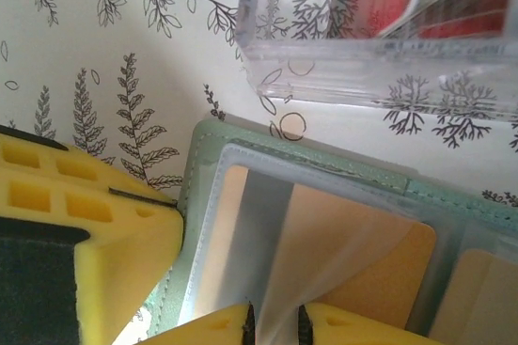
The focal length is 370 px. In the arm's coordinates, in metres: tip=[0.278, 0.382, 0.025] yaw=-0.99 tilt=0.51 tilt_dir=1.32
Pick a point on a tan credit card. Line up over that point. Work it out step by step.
Tan credit card: at (383, 265)
Spot straight below the gripper: (284, 311)
Error right in the image ≈ 0.026 m
Error up in the image ≈ 0.015 m
Image right, in the arm's axes = (cos(yaw), sin(yaw)) = (cos(-0.99), sin(-0.99)) = (0.549, -0.836)
Image up, in the arm's axes = (-sin(yaw), cos(yaw)) = (0.836, 0.549)
Move = error right * image right + error up * image up = 0.026 * (0.549, -0.836) + 0.015 * (0.836, 0.549) = (0.027, -0.014) m
New position = tip + move = (0.278, 0.382) + (0.027, -0.014) = (0.305, 0.368) m
Distance to move = sqrt(0.027^2 + (-0.014)^2) = 0.030 m
Lined up before moving (within 0.02 m)? 0.030 >= 0.02, so no
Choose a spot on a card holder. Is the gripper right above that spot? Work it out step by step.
Card holder: at (204, 157)
Spot straight below the gripper: (284, 311)
Error right in the image ≈ -0.024 m
Error up in the image ≈ 0.042 m
Image right, in the arm's axes = (cos(yaw), sin(yaw)) = (cos(-0.99), sin(-0.99)) = (0.549, -0.836)
Image up, in the arm's axes = (-sin(yaw), cos(yaw)) = (0.836, 0.549)
Move = error right * image right + error up * image up = -0.024 * (0.549, -0.836) + 0.042 * (0.836, 0.549) = (0.022, 0.043) m
New position = tip + move = (0.278, 0.382) + (0.022, 0.043) = (0.300, 0.425) m
Distance to move = sqrt(0.022^2 + 0.043^2) = 0.048 m
Lined up (within 0.02 m)? 0.048 >= 0.02, so no
